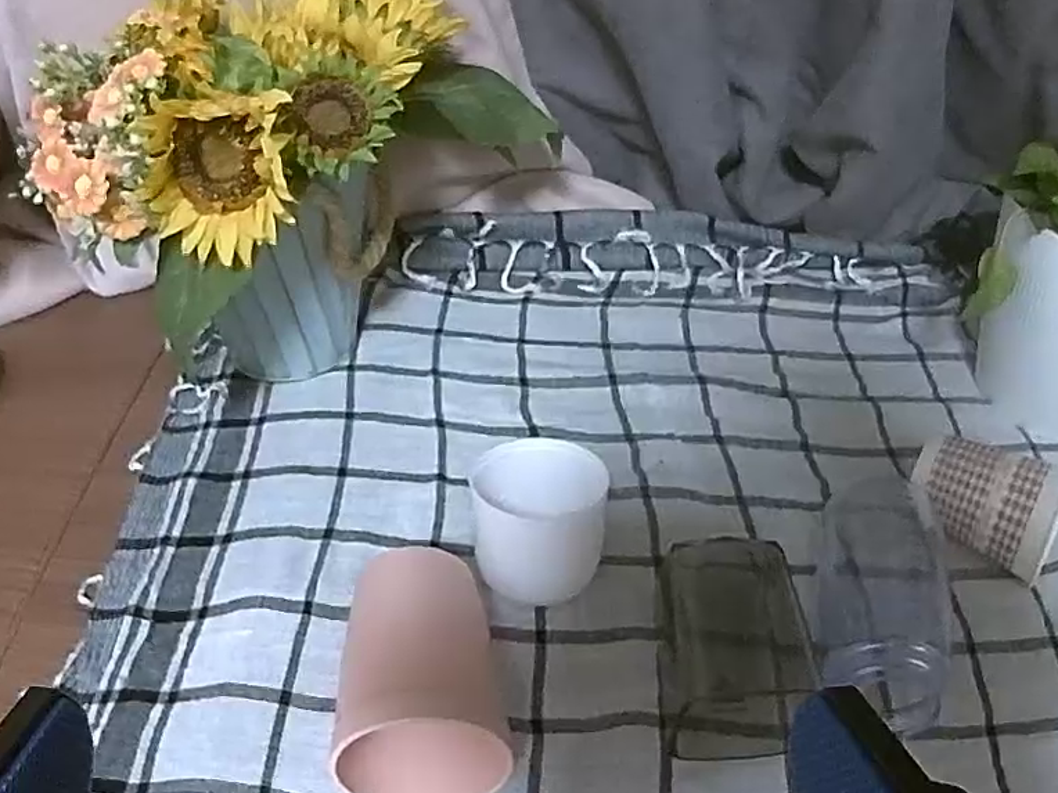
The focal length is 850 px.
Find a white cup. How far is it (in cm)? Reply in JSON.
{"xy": [538, 490], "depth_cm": 42.7}
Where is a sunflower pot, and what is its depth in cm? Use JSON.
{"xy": [292, 321], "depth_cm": 55.4}
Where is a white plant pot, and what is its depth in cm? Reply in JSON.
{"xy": [1054, 353], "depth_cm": 46.1}
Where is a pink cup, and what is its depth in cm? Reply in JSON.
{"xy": [423, 746], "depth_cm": 35.0}
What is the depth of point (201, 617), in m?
0.435
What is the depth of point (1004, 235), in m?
0.450
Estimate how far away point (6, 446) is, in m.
0.564
